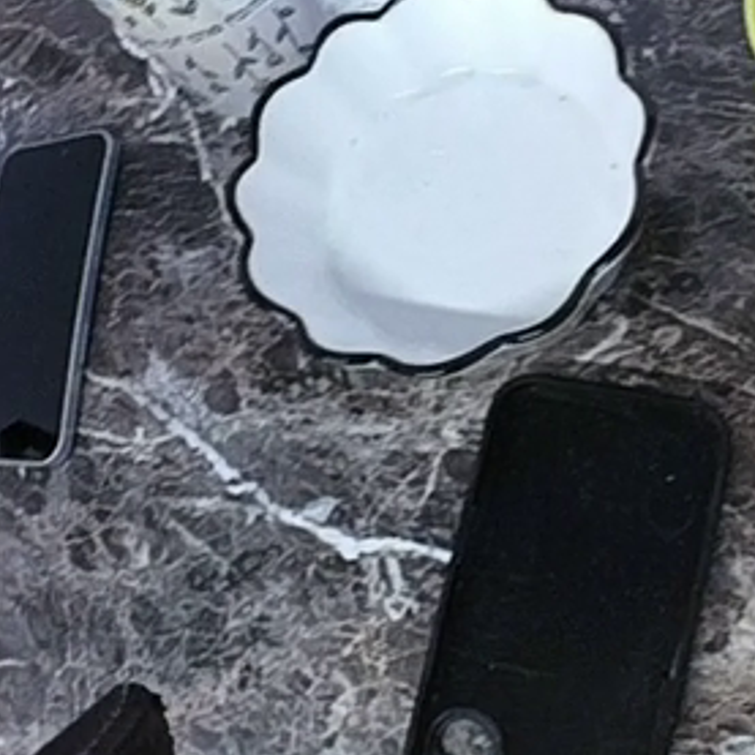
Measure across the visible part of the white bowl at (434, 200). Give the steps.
True size: about 13.4 cm
Edges: (245, 276), (628, 85)
Size in pixels = sqrt((628 - 245)^2 + (276 - 85)^2) = 428 px
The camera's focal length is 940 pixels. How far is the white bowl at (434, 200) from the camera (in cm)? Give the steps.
Distance = focal length * true size / size in pixels = 940 * 13.4 / 428 = 29.4 cm
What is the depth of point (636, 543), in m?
0.26
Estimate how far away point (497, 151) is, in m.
0.32
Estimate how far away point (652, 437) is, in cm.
27.6
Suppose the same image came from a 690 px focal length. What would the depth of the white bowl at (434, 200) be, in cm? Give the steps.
Distance = focal length * true size / size in pixels = 690 * 13.4 / 428 = 21.6 cm
